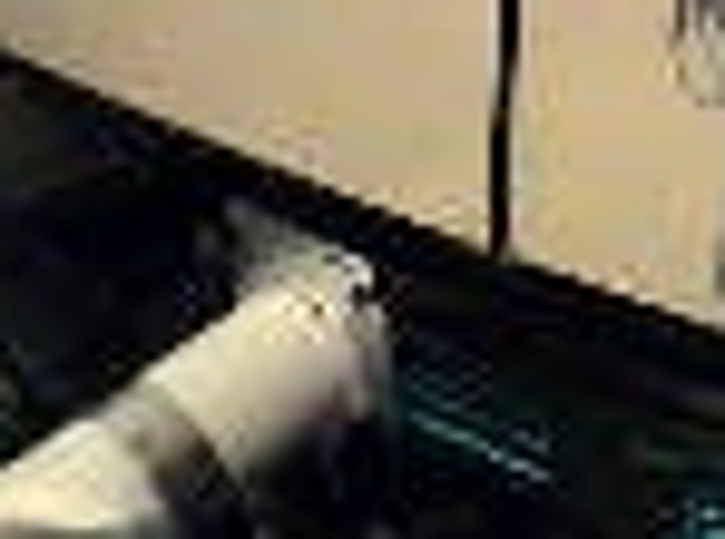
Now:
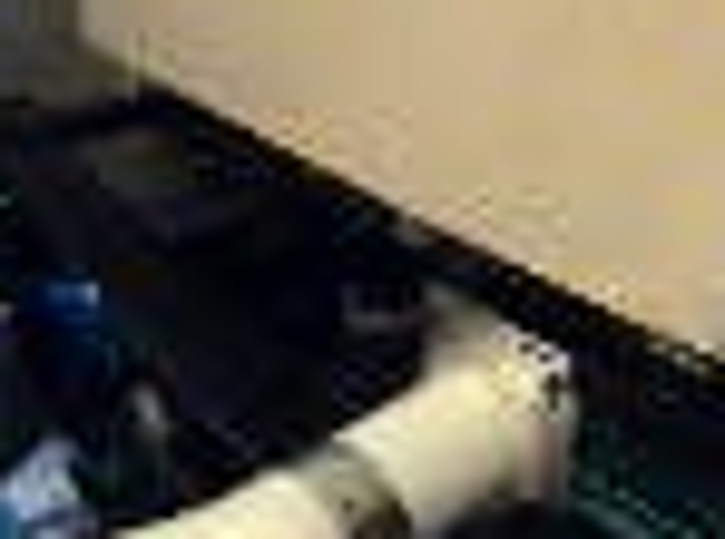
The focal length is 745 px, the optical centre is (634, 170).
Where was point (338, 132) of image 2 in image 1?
[109, 52]
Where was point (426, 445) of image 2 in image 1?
[238, 372]
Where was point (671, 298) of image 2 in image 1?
[433, 186]
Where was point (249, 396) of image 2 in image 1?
[69, 347]
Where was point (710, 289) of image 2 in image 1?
[469, 171]
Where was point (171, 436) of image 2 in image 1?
[18, 399]
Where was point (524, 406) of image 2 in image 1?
[338, 323]
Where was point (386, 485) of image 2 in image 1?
[190, 416]
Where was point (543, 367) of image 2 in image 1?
[348, 279]
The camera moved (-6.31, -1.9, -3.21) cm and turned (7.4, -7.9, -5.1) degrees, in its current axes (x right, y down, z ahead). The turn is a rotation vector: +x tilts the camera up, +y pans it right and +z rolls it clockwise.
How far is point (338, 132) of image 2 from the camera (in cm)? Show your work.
Same point in image 1: (109, 52)
Lens distortion: too large to triangulate
Depth ≈ 48.5 cm
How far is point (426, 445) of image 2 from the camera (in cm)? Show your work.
Same point in image 1: (238, 372)
Lens distortion: too large to triangulate
Depth ≈ 44.2 cm
